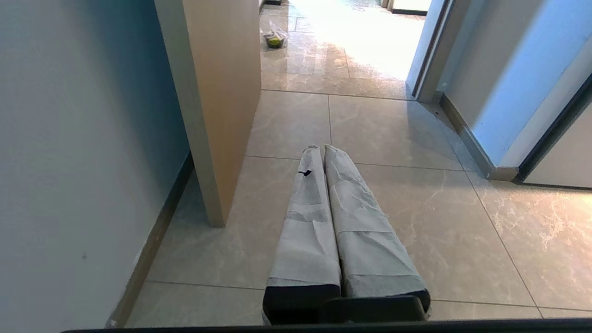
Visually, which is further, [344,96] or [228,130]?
[344,96]

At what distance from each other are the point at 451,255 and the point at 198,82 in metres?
0.962

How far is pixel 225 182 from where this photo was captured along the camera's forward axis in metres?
0.997

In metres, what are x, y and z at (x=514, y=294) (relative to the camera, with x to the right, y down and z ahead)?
(0.689, 0.390, 0.932)

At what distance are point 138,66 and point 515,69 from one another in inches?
53.94

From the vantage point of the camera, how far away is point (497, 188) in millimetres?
1280

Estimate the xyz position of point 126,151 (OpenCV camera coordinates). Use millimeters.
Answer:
(-444, -48, 788)

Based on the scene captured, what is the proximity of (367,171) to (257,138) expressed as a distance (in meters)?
0.540

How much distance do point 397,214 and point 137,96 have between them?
95.8cm

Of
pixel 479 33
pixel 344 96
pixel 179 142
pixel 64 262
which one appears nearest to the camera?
pixel 64 262

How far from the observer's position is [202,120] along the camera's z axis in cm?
74.4

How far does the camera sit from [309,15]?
9.656 ft

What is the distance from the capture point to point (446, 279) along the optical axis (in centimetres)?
95.6

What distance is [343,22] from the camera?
2.804m

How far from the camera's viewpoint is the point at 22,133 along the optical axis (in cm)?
47.9

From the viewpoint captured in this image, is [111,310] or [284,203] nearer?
[111,310]

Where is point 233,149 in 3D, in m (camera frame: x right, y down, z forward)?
(-0.229, -0.077, 1.111)

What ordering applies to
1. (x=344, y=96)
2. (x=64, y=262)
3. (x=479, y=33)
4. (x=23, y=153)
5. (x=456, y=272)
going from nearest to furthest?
(x=23, y=153) < (x=64, y=262) < (x=456, y=272) < (x=479, y=33) < (x=344, y=96)

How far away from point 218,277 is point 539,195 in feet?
4.390

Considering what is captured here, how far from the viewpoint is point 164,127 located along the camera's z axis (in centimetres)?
100.0

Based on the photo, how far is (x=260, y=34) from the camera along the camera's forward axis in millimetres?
2417

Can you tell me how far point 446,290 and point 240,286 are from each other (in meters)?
0.637

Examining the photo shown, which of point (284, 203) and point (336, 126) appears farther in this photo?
point (336, 126)
